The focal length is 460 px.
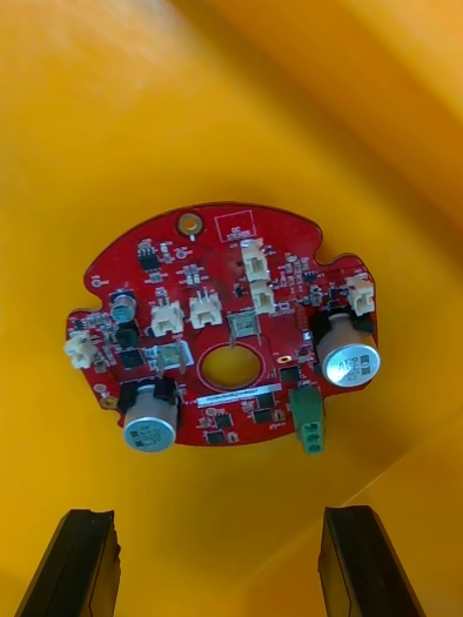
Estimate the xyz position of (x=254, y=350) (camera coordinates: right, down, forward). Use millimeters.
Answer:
(7, 13, 141)

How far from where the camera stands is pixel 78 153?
0.125 meters

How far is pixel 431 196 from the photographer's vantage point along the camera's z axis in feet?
0.393

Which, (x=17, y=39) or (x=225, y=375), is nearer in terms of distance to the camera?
(x=17, y=39)

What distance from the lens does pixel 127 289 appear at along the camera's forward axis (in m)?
0.128

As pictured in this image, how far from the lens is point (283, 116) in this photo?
0.396 feet

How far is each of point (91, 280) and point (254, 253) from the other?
0.045 m

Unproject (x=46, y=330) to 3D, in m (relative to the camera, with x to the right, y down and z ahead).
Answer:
(-0.060, 0.007, 0.149)

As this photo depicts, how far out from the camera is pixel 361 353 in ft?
0.406

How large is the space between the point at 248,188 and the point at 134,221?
34mm

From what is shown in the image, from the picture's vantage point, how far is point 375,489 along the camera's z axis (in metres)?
0.176

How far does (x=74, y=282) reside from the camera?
0.465 feet

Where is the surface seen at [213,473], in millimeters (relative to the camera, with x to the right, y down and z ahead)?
(-7, 63, 176)

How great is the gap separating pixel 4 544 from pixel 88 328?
0.124m

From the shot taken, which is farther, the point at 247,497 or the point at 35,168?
the point at 247,497

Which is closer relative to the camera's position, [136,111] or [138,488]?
[136,111]

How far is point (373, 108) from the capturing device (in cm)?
8.9

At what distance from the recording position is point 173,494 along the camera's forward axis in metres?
0.181

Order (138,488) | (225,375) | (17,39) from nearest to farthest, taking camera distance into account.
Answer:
(17,39) → (225,375) → (138,488)

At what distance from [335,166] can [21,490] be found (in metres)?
0.166

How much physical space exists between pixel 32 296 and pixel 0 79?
0.203 feet

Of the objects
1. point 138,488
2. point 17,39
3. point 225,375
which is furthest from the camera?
point 138,488
